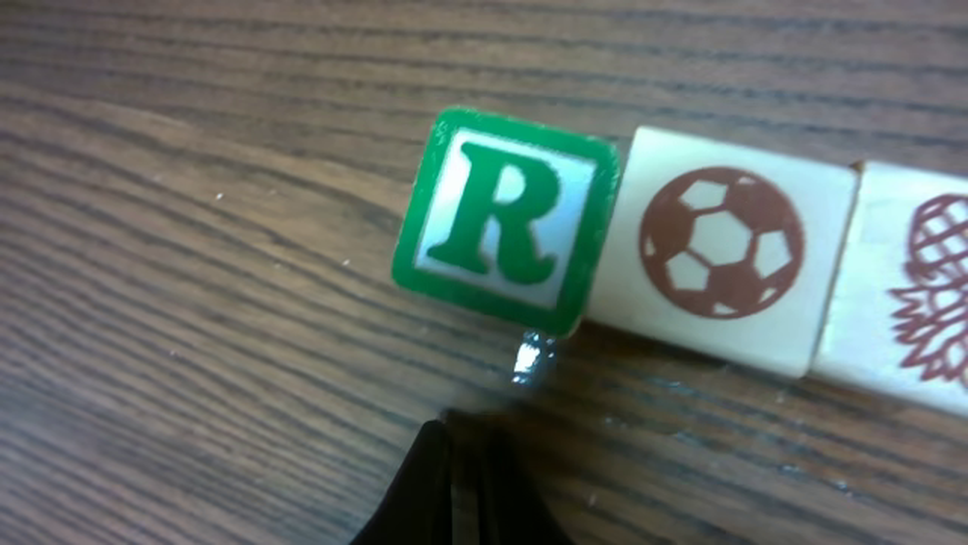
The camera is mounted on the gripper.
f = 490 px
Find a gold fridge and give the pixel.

No gold fridge in this image

The football cube at (723, 250), left of the hand or right of it?

right

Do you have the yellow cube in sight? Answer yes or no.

No

